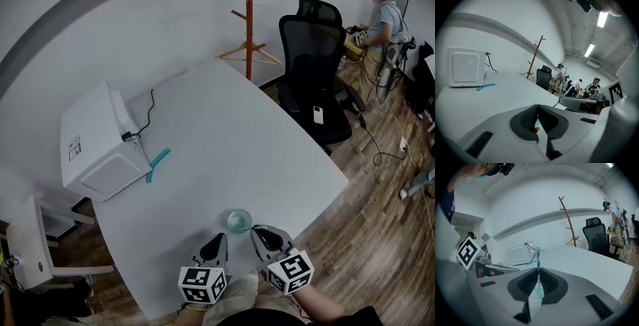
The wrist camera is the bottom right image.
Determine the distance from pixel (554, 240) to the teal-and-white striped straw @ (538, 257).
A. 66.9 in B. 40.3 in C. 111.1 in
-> B. 40.3 in
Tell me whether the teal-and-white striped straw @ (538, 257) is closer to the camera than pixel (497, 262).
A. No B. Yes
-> B. Yes
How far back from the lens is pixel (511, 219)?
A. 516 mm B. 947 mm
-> B. 947 mm
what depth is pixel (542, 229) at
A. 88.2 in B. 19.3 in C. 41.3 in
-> C. 41.3 in
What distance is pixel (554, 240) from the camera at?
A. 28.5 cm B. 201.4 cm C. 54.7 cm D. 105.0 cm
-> D. 105.0 cm
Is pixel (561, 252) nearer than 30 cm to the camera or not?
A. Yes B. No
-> B. No
